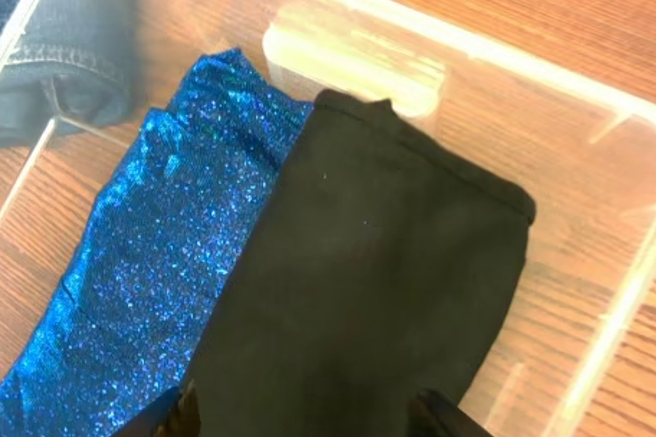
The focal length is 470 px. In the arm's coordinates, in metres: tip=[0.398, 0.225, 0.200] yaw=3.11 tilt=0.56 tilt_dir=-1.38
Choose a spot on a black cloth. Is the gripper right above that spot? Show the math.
Black cloth: at (364, 304)
Going straight down, the gripper lands at: (339, 347)
Error right in the image ≈ 0.012 m
Error up in the image ≈ 0.019 m
Image right, in the arm's axes = (cos(yaw), sin(yaw)) = (cos(3.11), sin(3.11)) = (-1.000, 0.032)
Image up, in the arm's axes = (-sin(yaw), cos(yaw)) = (-0.032, -1.000)
Move = error right × image right + error up × image up = 0.012 × (-1.000, 0.032) + 0.019 × (-0.032, -1.000) = (-0.013, -0.019) m
New position = tip + move = (0.398, 0.225) + (-0.013, -0.019) = (0.385, 0.206) m
Distance to move = √((-0.013)² + (-0.019)²) = 0.023 m
Lined up (within 0.02 m)? 0.023 ≥ 0.02, so no
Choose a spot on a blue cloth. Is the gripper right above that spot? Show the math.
Blue cloth: at (181, 199)
Going straight down, the gripper lands at: (339, 347)
Error right in the image ≈ -0.087 m
Error up in the image ≈ 0.076 m
Image right, in the arm's axes = (cos(yaw), sin(yaw)) = (cos(3.11), sin(3.11)) = (-1.000, 0.032)
Image up, in the arm's axes = (-sin(yaw), cos(yaw)) = (-0.032, -1.000)
Move = error right × image right + error up × image up = -0.087 × (-1.000, 0.032) + 0.076 × (-0.032, -1.000) = (0.085, -0.079) m
New position = tip + move = (0.398, 0.225) + (0.085, -0.079) = (0.483, 0.146) m
Distance to move = √(0.085² + (-0.079)²) = 0.116 m
Lined up (within 0.02 m)? 0.116 ≥ 0.02, so no
